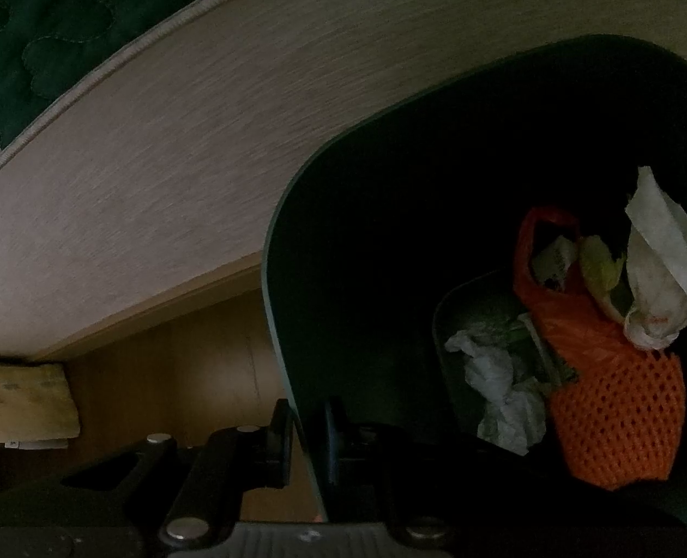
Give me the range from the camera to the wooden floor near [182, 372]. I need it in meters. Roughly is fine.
0.55m

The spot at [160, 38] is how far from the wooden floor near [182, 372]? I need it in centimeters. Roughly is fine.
51cm

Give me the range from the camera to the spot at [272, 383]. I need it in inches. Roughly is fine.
19in

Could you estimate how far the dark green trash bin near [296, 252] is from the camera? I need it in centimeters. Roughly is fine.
15cm

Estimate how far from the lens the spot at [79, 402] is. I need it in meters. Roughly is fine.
0.65m

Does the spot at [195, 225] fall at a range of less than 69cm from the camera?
yes

